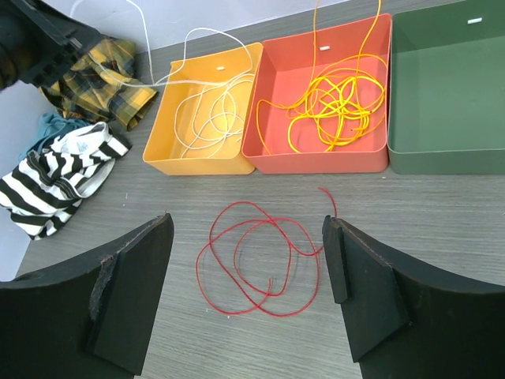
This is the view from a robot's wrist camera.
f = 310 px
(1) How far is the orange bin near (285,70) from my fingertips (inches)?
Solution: 17.0 in.
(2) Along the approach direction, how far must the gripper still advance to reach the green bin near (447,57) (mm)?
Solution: 315 mm.
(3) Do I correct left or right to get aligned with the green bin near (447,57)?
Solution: Right.
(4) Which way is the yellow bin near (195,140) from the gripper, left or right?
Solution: Left.
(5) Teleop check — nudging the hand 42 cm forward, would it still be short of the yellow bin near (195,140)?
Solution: No.
